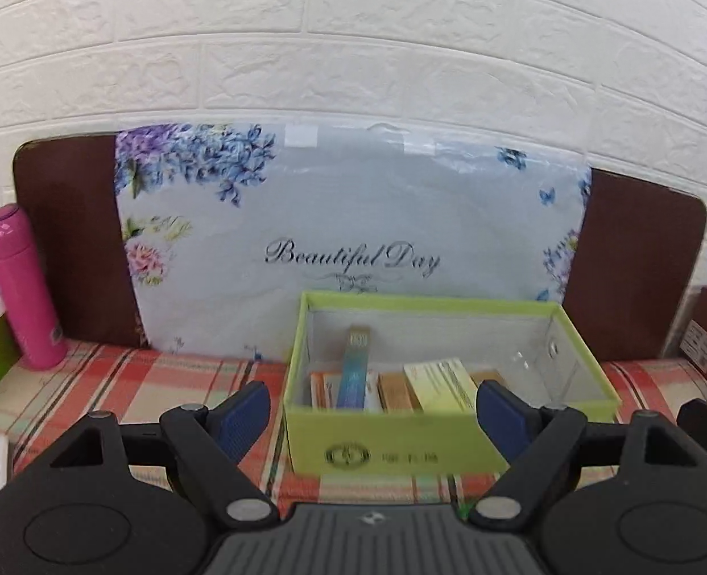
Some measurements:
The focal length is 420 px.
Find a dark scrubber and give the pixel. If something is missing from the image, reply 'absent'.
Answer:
absent
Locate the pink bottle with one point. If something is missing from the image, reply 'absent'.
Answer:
(24, 288)
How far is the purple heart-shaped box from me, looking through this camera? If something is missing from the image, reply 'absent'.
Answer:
absent
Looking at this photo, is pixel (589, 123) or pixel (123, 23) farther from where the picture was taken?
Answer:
pixel (589, 123)
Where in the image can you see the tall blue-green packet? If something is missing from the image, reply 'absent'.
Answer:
(354, 375)
